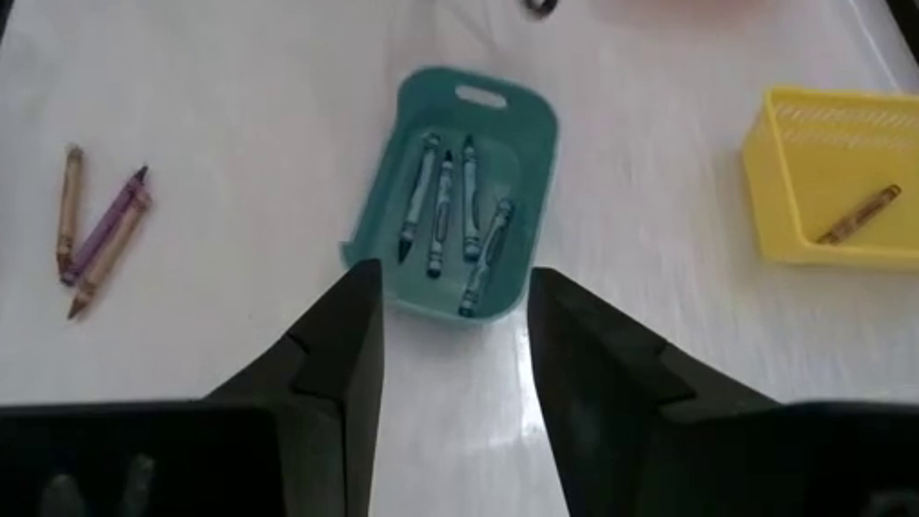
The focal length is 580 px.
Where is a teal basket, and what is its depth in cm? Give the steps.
Position in the image: (454, 200)
Opposite edges: (422, 310), (488, 77)
Apparent span = sqrt((488 - 422)^2 + (310 - 77)^2) = 242 px
Actual span: about 15.7 cm
Distance from the camera = focal length * actual span / apparent span = 580 * 15.7 / 242 = 37.6 cm
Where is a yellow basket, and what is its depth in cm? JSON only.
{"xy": [860, 191], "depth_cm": 41.9}
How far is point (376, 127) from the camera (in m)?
0.430
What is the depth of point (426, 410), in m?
0.347
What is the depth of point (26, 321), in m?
0.359
